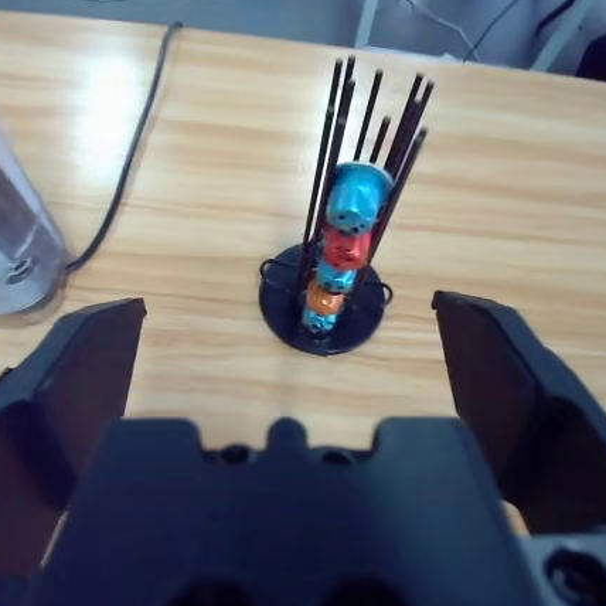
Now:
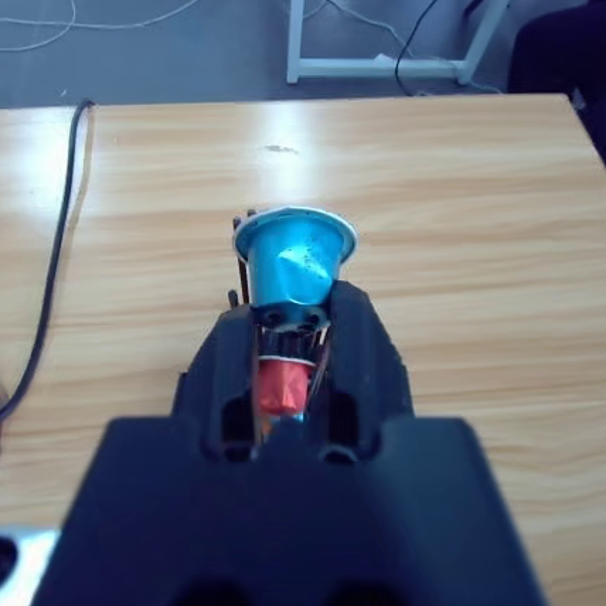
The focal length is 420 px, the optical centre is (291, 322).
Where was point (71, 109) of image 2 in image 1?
[163, 28]
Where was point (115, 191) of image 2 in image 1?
[193, 102]
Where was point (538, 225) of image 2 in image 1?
[586, 194]
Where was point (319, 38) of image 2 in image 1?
[389, 28]
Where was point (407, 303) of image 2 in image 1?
[450, 240]
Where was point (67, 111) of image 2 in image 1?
[159, 28]
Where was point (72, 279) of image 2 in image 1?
[145, 169]
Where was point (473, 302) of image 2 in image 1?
[513, 249]
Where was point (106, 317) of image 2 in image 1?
[172, 206]
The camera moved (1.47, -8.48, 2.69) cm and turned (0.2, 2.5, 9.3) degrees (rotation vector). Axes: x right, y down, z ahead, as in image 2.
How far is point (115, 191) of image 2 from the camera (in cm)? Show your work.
Match in image 1: (193, 102)
Lens distortion: small
With the camera's turn undone = (193, 102) rotated by (-0.2, -2.5, -9.3) degrees = (139, 121)
Shift in y = 121 - 191 = -70 px
Pixels from centre = 121 - 322 = -201 px
Depth = (focal length * move down - pixels from centre * move ahead) / shift = (420 * (-8.48) - (-201) * 2.69) / (-70) = (-3561.6 - (-540.69)) / (-70) = -3020.91 / (-70) = 43.2 cm
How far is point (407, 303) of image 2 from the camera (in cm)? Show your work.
Match in image 1: (450, 240)
Lens distortion: small
With the camera's turn undone = (450, 240) rotated by (-0.2, -2.5, -9.3) degrees = (414, 220)
Shift in y = 220 - 303 = -83 px
Pixels from centre = 220 - 322 = -102 px
Depth = (focal length * move down - pixels from centre * move ahead) / shift = (420 * (-8.48) - (-102) * 2.69) / (-83) = (-3561.6 - (-274.38)) / (-83) = -3287.22 / (-83) = 39.6 cm
